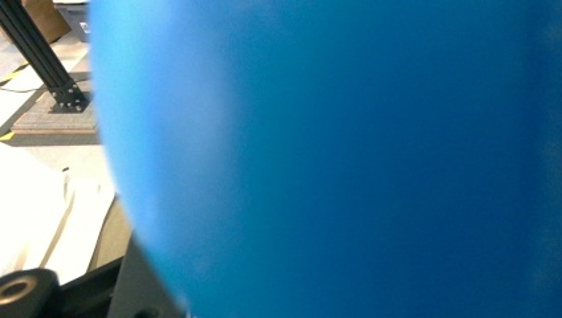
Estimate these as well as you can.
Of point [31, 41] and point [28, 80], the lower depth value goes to point [31, 41].
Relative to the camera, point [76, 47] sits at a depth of 6.1 feet.
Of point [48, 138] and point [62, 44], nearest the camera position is point [48, 138].
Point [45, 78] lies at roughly 4.3 feet from the camera.
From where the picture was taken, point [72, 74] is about 5.3 feet away.
